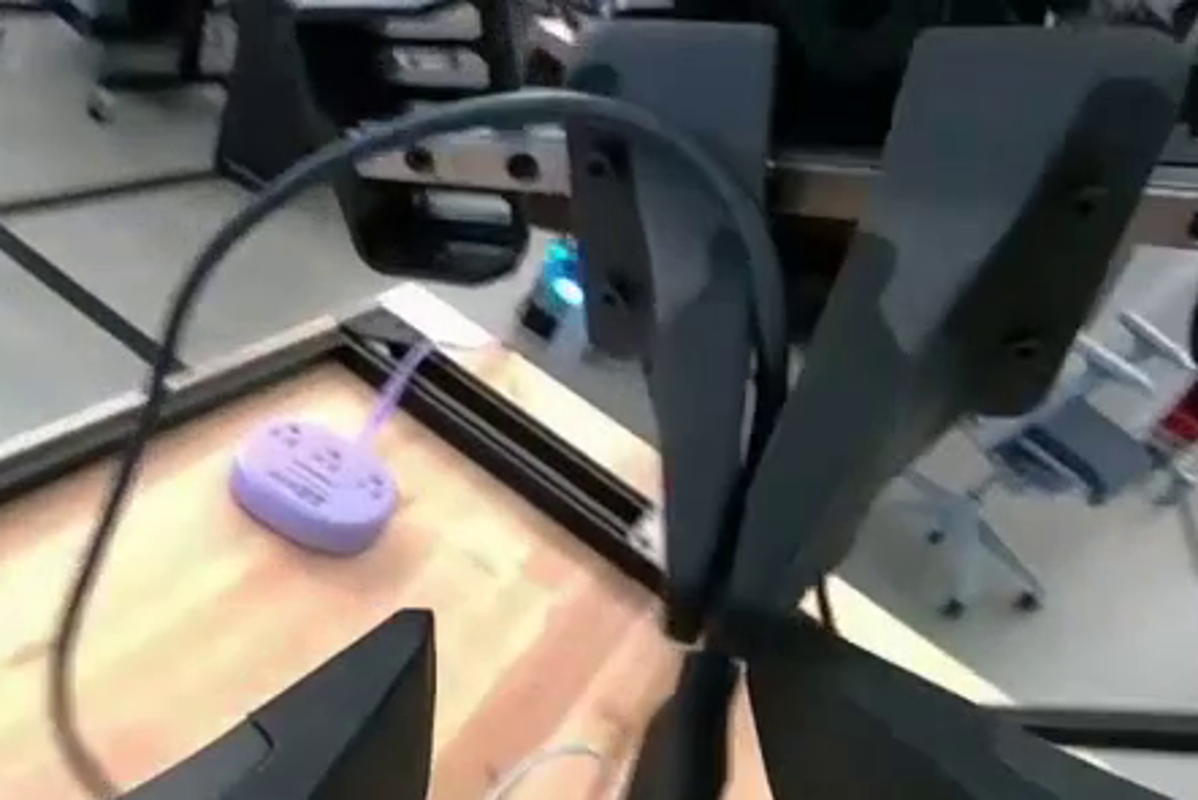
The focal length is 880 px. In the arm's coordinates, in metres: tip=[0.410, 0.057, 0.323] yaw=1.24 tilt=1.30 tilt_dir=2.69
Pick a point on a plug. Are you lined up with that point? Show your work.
Plug: pixel (678, 771)
Where the gripper would land, going straight down: (588, 648)
Error right in the image ≈ 0.018 m
Error up in the image ≈ -0.006 m
Image right, in the arm's axes = (cos(yaw), sin(yaw)) = (cos(1.24), sin(1.24)) = (0.325, 0.946)
Image up, in the arm's axes = (-sin(yaw), cos(yaw)) = (-0.946, 0.325)
Move = error right * image right + error up * image up = 0.018 * (0.325, 0.946) + (-0.006) * (-0.946, 0.325) = (0.012, 0.015) m
New position = tip + move = (0.410, 0.057) + (0.012, 0.015) = (0.422, 0.072) m
Length of the move = sqrt(0.012^2 + 0.015^2) = 0.019 m
Lined up (within 0.02 m)? 0.019 < 0.02, so yes
